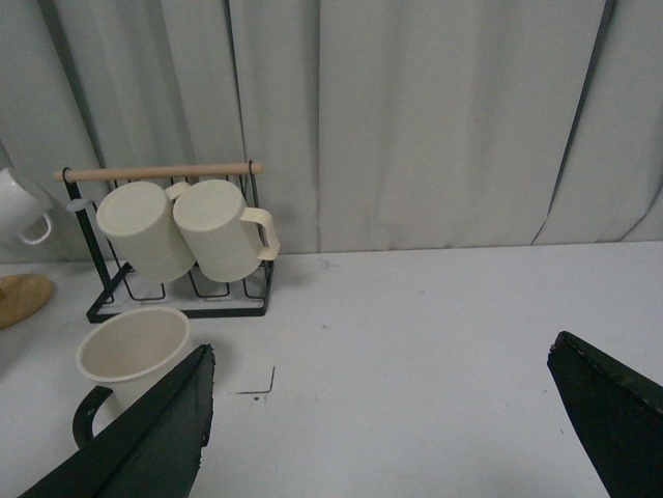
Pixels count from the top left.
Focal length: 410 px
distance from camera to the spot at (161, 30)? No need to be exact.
Its depth is about 0.46 metres.
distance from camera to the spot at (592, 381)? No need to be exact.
Its depth is about 0.08 metres.
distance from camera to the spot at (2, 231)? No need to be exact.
Its depth is about 0.49 metres.
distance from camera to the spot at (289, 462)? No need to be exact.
Its depth is about 0.35 metres.
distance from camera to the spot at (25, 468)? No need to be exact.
Its depth is about 0.35 metres.
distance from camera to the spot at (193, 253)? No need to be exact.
Its depth is about 0.46 metres.
